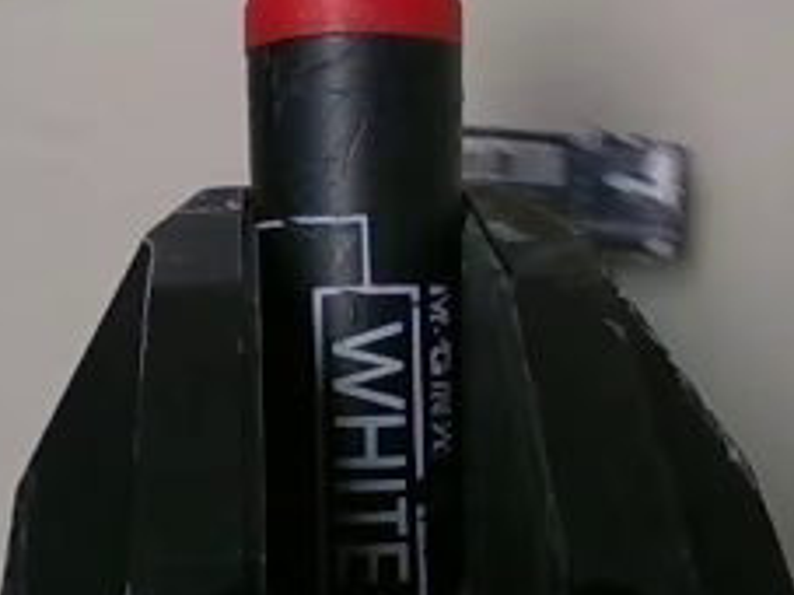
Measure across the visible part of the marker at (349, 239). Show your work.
True size ≈ 1.6 cm
Edge pixels: (260, 241), (459, 238)
Size in the image = √((459 - 260)² + (241 - 238)²) = 199 px
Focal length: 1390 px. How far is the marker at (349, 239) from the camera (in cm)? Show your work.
Distance = focal length × true size / size in the image = 1390 × 1.6 / 199 = 11.2 cm
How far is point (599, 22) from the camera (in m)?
0.198
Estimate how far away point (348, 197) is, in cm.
10.9
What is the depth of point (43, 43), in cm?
20.7
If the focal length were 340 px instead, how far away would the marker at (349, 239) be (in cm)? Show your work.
Distance = focal length × true size / size in the image = 340 × 1.6 / 199 = 2.7 cm
